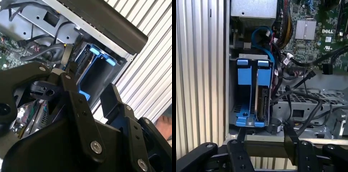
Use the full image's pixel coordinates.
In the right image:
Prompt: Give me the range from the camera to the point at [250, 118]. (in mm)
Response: Close to 267mm.

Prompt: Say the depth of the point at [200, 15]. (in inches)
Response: Approximately 13in.

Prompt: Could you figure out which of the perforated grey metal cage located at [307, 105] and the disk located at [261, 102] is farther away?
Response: The perforated grey metal cage, I'd say.

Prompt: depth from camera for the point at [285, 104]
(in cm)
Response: Its depth is about 30cm.

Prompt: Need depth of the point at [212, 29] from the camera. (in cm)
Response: 35cm from the camera.

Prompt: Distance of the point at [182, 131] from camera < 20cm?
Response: nope

